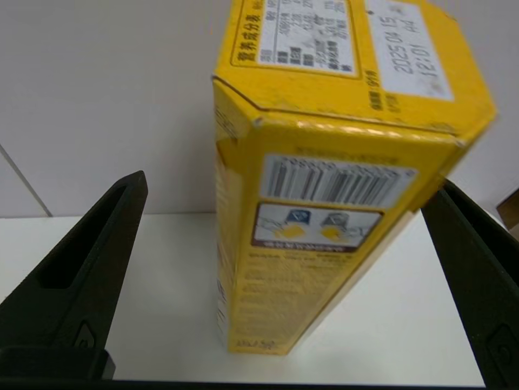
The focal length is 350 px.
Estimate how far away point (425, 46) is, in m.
0.08
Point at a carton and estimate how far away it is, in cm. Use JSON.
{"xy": [334, 113], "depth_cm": 6.5}
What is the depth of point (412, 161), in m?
0.07
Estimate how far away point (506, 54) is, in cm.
19.6
